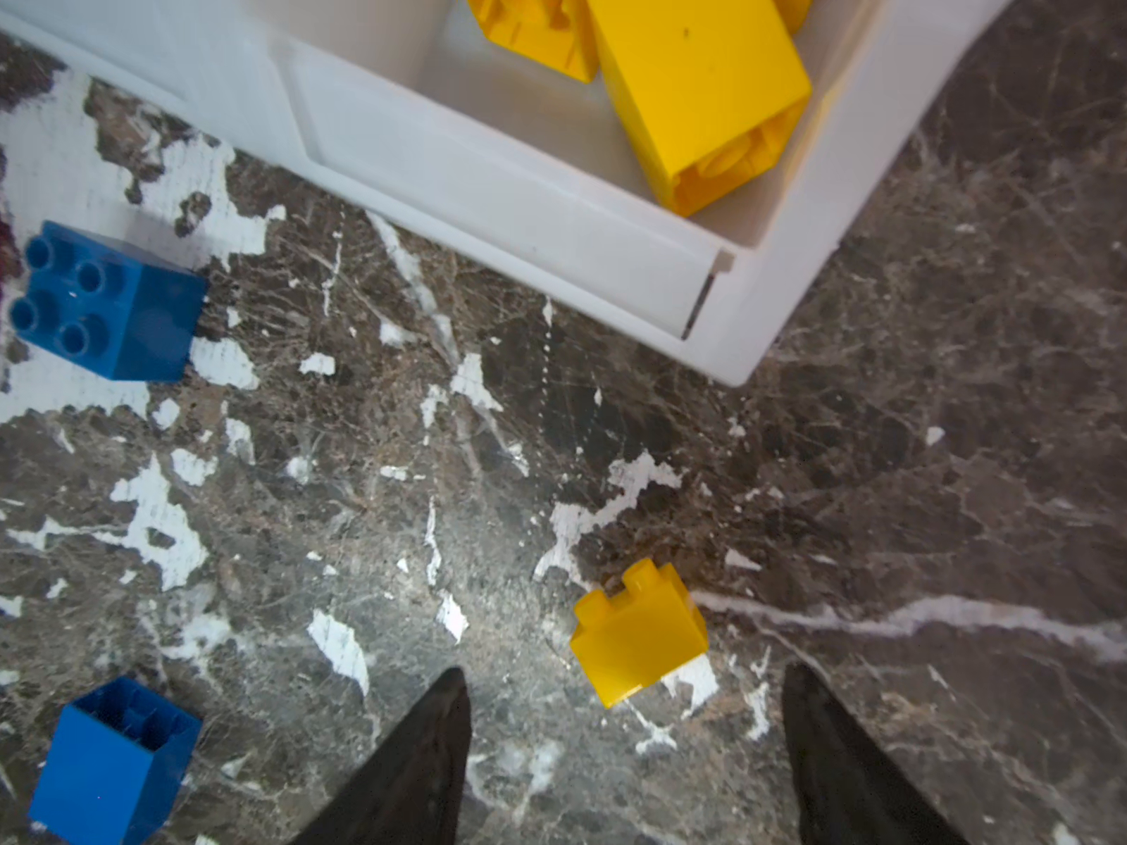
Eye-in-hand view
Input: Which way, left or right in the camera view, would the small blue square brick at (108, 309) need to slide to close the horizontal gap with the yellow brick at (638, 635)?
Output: right
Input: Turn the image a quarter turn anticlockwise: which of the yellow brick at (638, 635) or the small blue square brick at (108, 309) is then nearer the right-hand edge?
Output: the yellow brick
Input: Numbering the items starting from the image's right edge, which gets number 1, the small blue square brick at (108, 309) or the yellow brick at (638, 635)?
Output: the yellow brick
